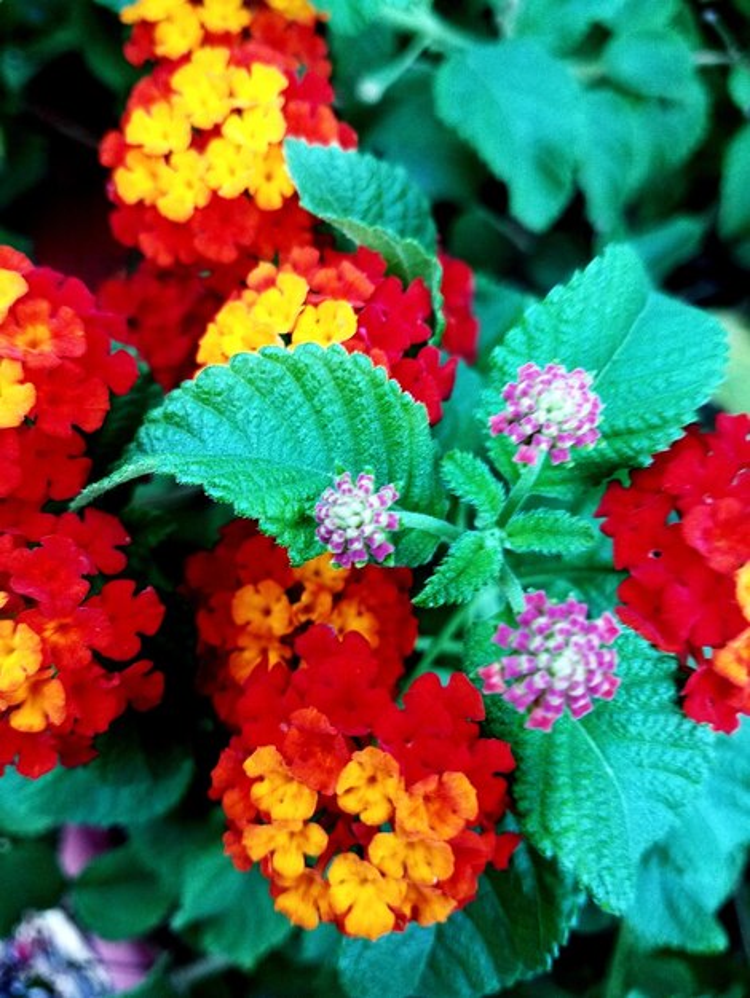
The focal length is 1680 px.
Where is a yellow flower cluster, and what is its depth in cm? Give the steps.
Pixel: (224, 152)
Endpoints: (122, 198), (286, 83)
Size in pixels = sqrt((286 - 122)^2 + (198 - 83)^2) = 200 px
Real size: about 2.6 cm
Distance from the camera = focal length * real size / size in pixels = 1680 * 2.6 / 200 = 21.8 cm
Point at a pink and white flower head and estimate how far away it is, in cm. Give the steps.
Pixel: (554, 660)
Endpoints: (485, 692), (615, 622)
Size in pixels = sqrt((615 - 485)^2 + (692 - 622)^2) = 148 px
Real size: about 1.5 cm
Distance from the camera = focal length * real size / size in pixels = 1680 * 1.5 / 148 = 17.0 cm
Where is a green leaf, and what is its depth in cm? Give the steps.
Pixel: (289, 440)
Endpoints: (139, 434), (433, 450)
Size in pixels = sqrt((433 - 139)^2 + (450 - 434)^2) = 294 px
Real size: about 3.3 cm
Distance from the camera = focal length * real size / size in pixels = 1680 * 3.3 / 294 = 18.9 cm
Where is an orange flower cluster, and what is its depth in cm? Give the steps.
Pixel: (363, 789)
Endpoints: (251, 678), (471, 898)
Size in pixels = sqrt((471 - 251)^2 + (898 - 678)^2) = 311 px
Real size: about 3.4 cm
Distance from the camera = focal length * real size / size in pixels = 1680 * 3.4 / 311 = 18.4 cm
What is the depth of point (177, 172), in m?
0.217
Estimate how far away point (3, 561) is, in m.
0.187
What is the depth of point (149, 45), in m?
0.233
